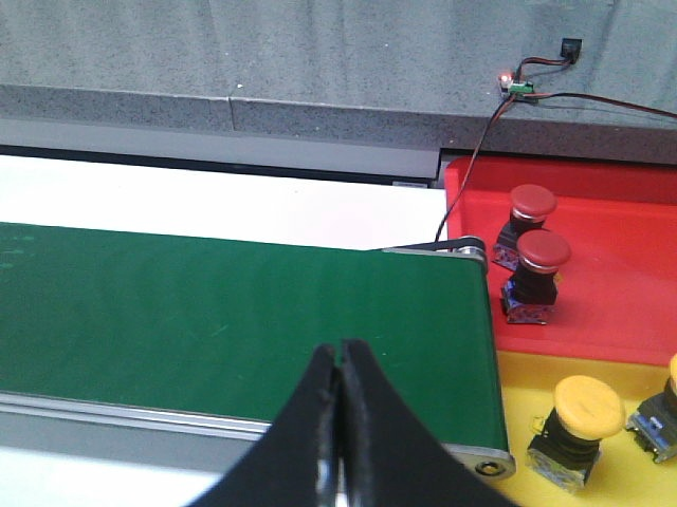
Question: Is the surface at <526, 235> in front of the surface at <432, 195>, as seen from the camera?
Answer: Yes

Question: How far off is the surface at <523, 308> from whoever took this picture (inches)?
Answer: 16.5 inches

Question: How far from the camera would you say the surface at <195, 313> is (inches)?
Answer: 14.0 inches

Question: What's the range from the camera to the surface at <354, 324> (inches)?
Answer: 13.7 inches

Question: Which of the surface at <586, 432> and the surface at <334, 260> is at the front, depth-wise?
Answer: The surface at <586, 432>

Question: Report the point-to-point distance between the surface at <354, 324> and the surface at <586, 432>. Use inches.
Answer: 5.8 inches

